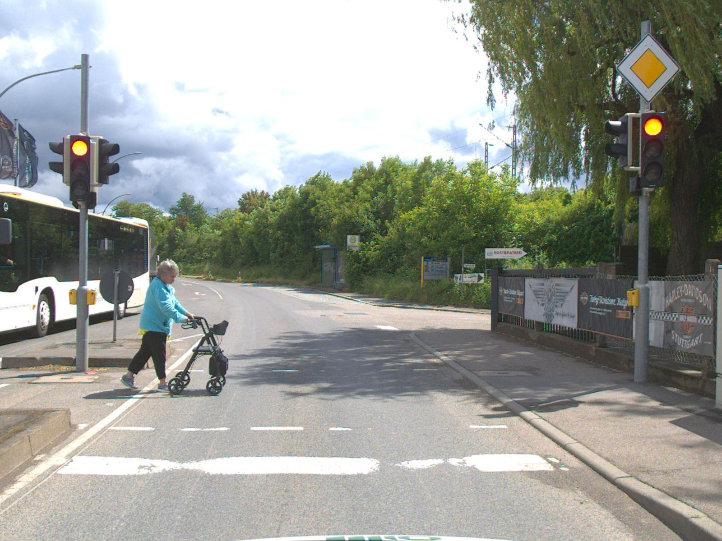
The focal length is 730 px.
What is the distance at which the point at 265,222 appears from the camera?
76148 millimetres

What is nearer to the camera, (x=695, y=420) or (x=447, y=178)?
(x=695, y=420)

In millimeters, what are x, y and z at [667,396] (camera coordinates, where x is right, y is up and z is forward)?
(3371, -1318, 8109)

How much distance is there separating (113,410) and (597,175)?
1725 centimetres

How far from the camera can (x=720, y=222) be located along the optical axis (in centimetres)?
2164

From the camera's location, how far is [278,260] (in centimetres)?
7147

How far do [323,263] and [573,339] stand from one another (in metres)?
40.4

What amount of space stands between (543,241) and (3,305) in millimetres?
28770

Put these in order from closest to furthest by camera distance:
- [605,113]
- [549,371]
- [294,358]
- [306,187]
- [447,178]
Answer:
[549,371], [294,358], [605,113], [447,178], [306,187]

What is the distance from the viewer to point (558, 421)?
23.0ft

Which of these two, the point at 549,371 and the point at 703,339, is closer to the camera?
the point at 703,339

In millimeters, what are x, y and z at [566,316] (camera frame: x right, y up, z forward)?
(3595, -764, 12789)

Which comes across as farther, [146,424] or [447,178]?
[447,178]

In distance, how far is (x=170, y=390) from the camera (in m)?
8.70

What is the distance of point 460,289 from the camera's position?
34094 millimetres

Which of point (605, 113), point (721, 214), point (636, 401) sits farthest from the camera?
point (721, 214)

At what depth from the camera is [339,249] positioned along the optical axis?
47.3 m

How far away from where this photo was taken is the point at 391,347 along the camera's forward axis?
13710 mm

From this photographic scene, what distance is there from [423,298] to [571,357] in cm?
2323

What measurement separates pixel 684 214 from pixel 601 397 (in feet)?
45.0

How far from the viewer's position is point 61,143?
997 centimetres

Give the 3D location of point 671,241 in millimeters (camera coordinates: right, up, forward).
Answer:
(8871, 789, 21030)

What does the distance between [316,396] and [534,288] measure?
24.2ft
